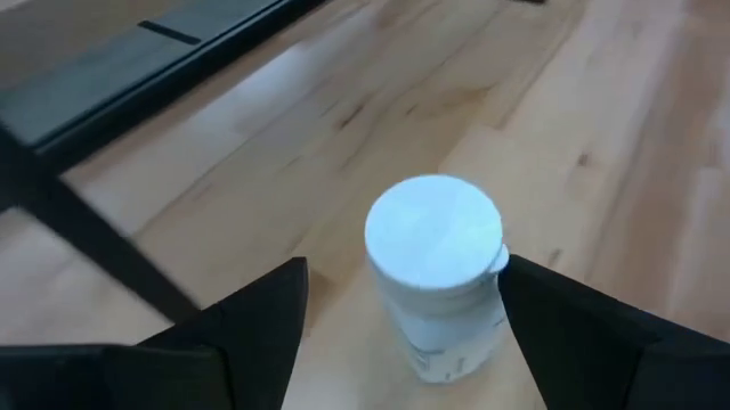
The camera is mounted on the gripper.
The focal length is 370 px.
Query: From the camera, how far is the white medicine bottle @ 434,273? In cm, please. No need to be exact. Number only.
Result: 10
